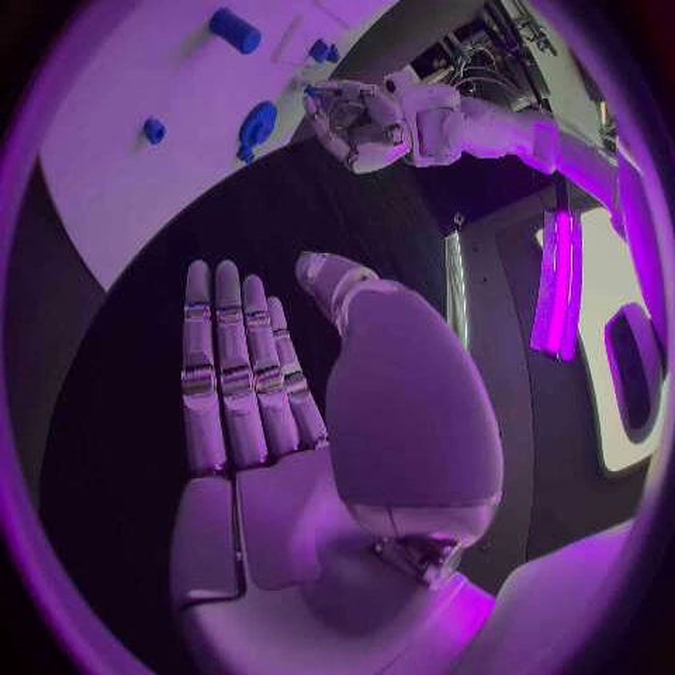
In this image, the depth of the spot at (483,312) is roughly 166.1 cm.
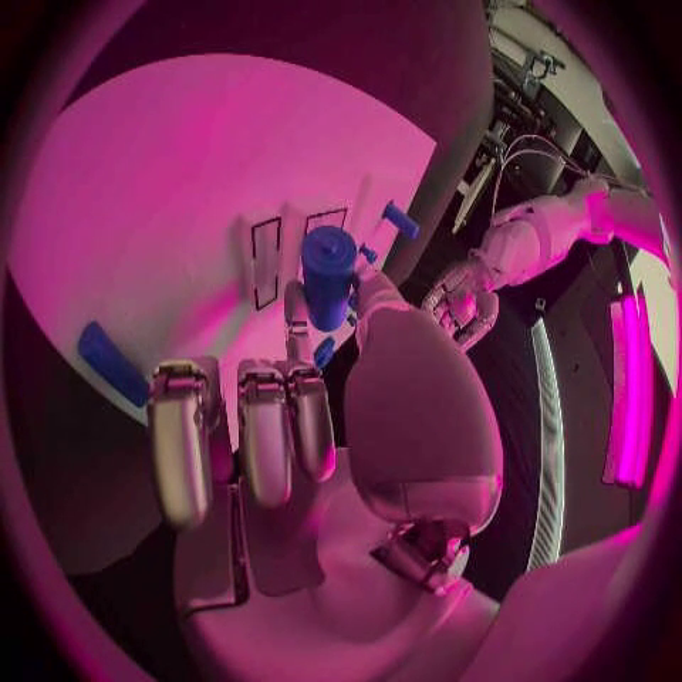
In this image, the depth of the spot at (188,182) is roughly 5.7 cm.
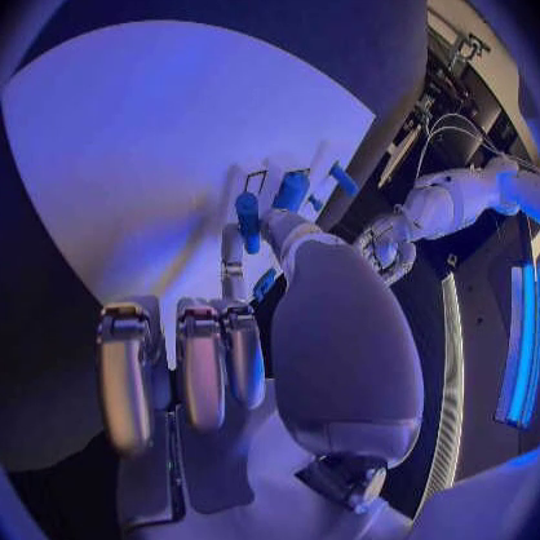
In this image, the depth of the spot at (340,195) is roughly 42.3 cm.
